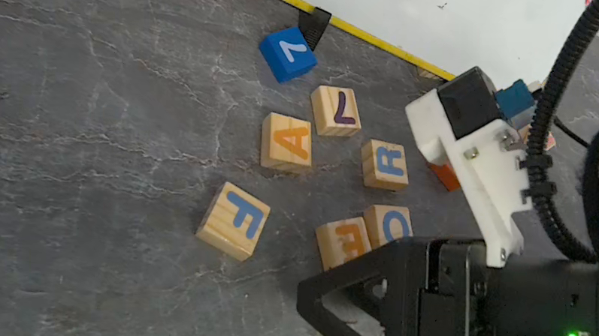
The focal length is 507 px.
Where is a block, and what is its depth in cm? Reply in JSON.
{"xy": [286, 142], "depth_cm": 32.5}
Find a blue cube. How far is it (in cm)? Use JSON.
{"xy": [288, 54], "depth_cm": 35.5}
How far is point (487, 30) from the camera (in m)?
0.427
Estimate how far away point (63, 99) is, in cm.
27.0
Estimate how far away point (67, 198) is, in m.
0.252
